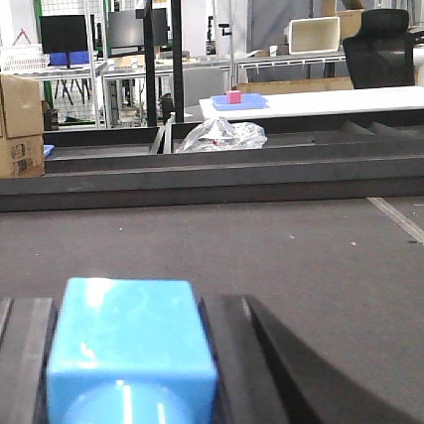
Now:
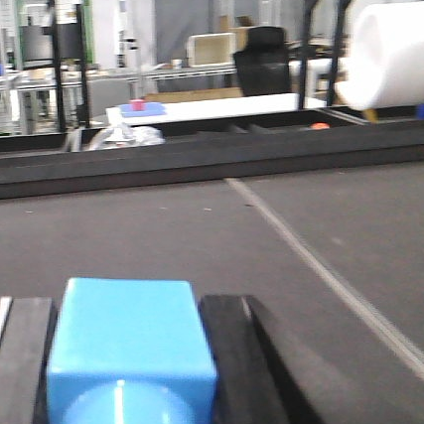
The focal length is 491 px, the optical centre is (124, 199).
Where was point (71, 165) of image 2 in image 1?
[170, 173]
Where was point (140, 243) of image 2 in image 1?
[266, 286]
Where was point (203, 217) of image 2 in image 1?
[345, 253]
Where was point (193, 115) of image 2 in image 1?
[300, 110]
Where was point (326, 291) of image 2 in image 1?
out of view
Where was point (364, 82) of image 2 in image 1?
out of view
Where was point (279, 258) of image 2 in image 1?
out of view
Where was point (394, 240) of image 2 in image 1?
out of view
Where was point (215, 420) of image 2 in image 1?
on the gripper
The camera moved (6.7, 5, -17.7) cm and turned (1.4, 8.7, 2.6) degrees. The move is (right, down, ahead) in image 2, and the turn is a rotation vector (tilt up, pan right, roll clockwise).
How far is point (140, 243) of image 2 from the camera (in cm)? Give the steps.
In image 1: (266, 286)
Lens distortion: small
Corrected for the turn = (266, 286) rotated by (-1.4, -8.7, -2.6) degrees = (192, 291)
Shift in x = 192 - 140 = 52 px
Pixels from centre = 192 - 124 = 68 px
Depth = (focal length · move right - pixels from centre · move ahead) / shift = (491 · 6.7 - 68 · (-17.7)) / 52 = (3289.7 - (-1203.6)) / 52 = 4493.3 / 52 = 86.4 cm
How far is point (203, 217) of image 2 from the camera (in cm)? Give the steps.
In image 1: (345, 253)
Lens distortion: small
Corrected for the turn = (345, 253) rotated by (-1.4, -8.7, -2.6) degrees = (263, 254)
Shift in x = 263 - 203 = 60 px
Pixels from centre = 263 - 124 = 139 px
Depth = (focal length · move right - pixels from centre · move ahead) / shift = (491 · 6.7 - 139 · (-17.7)) / 60 = (3289.7 - (-2460.3)) / 60 = 5750 / 60 = 95.8 cm
